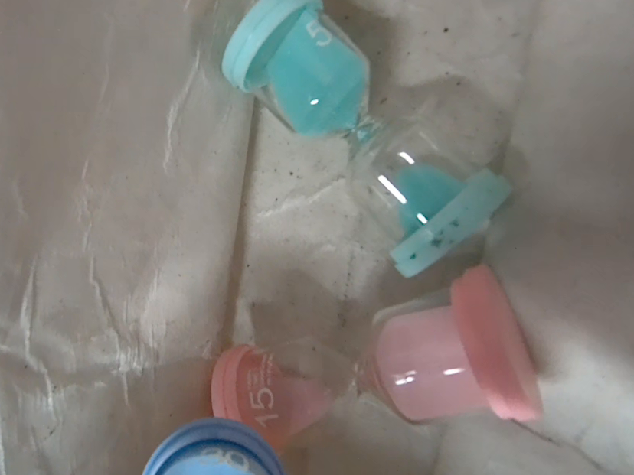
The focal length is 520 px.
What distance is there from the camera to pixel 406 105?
211 mm

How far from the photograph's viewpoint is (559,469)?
0.179 metres

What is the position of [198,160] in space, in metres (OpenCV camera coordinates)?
(-0.045, -0.027, 0.189)

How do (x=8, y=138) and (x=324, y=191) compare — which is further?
(x=324, y=191)

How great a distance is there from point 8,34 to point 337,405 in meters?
0.170

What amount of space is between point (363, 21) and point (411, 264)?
0.094 m

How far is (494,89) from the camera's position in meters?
0.204

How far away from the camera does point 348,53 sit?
199 mm

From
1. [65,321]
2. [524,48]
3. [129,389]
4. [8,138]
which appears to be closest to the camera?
[8,138]

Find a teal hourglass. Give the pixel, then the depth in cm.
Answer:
(362, 128), 21.1 cm

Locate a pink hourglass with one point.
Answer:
(377, 375)

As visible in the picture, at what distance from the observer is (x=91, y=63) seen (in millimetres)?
128

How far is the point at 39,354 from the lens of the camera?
5.48 inches

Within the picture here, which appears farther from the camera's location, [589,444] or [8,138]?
[589,444]

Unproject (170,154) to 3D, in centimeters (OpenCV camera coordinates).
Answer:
(-5.3, -2.8, 17.6)

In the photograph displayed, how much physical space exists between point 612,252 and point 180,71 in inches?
5.59

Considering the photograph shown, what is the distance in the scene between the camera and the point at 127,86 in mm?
147

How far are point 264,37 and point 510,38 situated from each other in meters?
0.087

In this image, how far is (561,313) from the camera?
0.596ft
